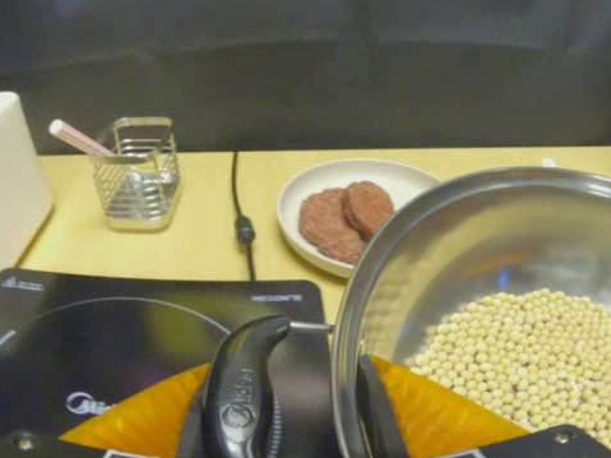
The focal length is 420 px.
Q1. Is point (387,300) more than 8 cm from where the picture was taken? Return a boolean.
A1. true

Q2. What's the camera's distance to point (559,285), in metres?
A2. about 0.236 m

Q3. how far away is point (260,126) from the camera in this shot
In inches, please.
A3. about 23.8 in

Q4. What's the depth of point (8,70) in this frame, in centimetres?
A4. about 46.2 cm

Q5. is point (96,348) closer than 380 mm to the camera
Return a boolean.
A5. true

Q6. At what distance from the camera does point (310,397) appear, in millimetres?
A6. about 233 mm

